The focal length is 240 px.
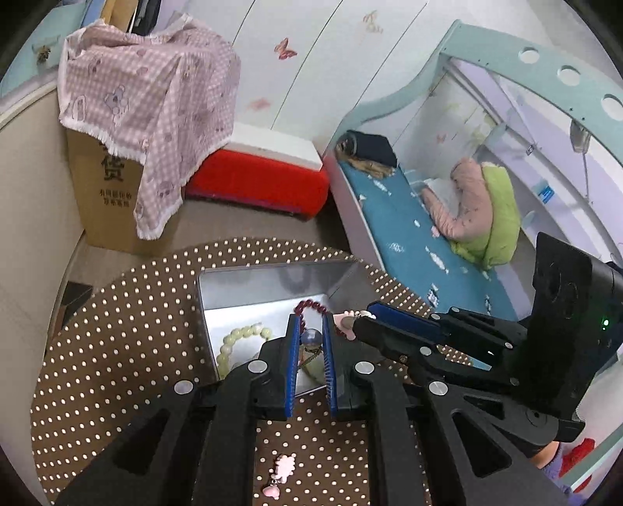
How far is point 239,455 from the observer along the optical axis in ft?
0.138

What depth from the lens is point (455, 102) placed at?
1189 millimetres

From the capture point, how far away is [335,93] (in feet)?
3.791

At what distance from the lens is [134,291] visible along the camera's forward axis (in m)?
0.177

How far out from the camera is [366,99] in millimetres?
1197

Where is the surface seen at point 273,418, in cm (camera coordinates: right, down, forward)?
(-1.3, 5.3, 6.7)

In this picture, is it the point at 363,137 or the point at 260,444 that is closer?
the point at 260,444

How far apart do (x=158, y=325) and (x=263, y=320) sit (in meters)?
0.099

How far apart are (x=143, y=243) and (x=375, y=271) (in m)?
0.951

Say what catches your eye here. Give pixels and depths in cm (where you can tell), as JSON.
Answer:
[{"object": "blue sheet", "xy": [408, 233], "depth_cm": 108.4}, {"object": "clear bead pendant", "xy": [311, 337]}, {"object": "pale green bead bracelet", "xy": [236, 343]}, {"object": "open silver tin", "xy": [253, 287], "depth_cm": 19.1}, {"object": "white lid", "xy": [276, 145], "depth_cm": 115.2}, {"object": "dark red bead bracelet", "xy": [311, 306]}]

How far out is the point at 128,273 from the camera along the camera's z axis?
0.595 ft

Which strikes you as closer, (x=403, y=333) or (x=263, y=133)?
(x=403, y=333)

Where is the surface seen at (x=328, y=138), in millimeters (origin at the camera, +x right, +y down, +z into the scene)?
(102, -784, 1401)

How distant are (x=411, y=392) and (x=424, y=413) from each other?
1.0 centimetres

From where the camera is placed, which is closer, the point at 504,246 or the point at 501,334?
the point at 501,334

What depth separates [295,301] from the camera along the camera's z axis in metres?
0.245

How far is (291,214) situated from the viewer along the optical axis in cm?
148.3

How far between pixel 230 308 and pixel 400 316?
14.7cm
